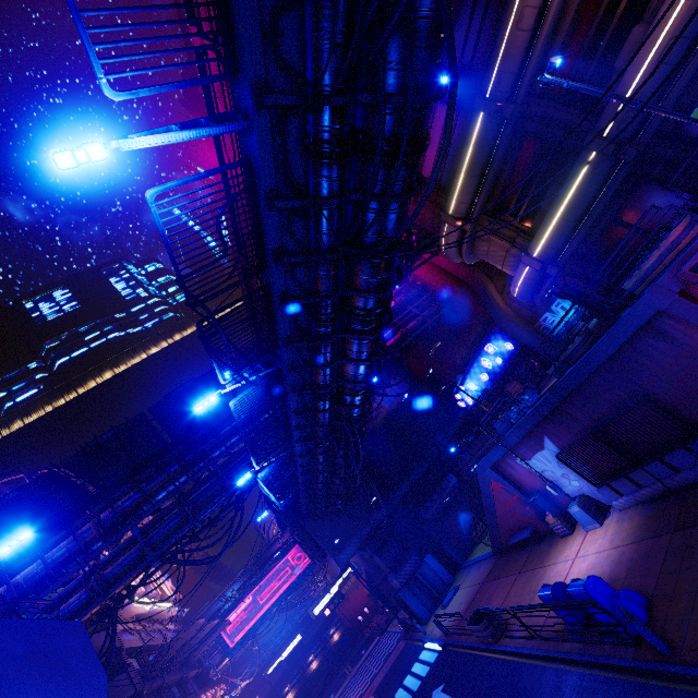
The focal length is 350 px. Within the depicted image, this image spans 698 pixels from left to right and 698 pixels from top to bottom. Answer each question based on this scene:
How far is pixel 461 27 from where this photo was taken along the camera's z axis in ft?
47.5

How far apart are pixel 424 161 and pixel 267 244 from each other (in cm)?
1403

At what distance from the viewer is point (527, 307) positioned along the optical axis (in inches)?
1133

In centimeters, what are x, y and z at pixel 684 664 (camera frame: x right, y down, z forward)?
(685, 645, 712)

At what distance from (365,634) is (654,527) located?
5909 centimetres

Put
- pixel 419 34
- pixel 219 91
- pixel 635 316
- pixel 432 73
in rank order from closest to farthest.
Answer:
pixel 419 34 → pixel 432 73 → pixel 635 316 → pixel 219 91

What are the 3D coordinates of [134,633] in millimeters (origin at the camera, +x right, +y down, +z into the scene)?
(-16916, 22425, 27547)

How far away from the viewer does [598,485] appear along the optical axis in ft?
45.3

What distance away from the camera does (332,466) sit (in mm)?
22297

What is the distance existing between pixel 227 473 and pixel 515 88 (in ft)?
78.8

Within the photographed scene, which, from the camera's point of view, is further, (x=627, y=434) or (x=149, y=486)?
(x=149, y=486)

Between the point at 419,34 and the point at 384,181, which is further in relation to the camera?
the point at 384,181

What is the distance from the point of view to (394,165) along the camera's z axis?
25.5 ft

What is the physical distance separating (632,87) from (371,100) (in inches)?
408

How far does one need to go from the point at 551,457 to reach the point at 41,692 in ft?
66.1

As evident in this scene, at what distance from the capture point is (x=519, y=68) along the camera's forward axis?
13.2 m

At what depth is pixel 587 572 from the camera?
12.6 metres

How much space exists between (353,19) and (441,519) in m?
34.0

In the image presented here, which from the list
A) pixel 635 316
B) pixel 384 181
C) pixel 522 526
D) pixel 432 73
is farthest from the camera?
pixel 522 526

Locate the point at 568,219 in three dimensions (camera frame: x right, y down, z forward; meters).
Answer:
(9.08, -5.34, 14.42)

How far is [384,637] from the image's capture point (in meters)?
39.2

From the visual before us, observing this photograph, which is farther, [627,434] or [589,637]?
[627,434]

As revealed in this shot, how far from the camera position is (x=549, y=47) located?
12.8 m
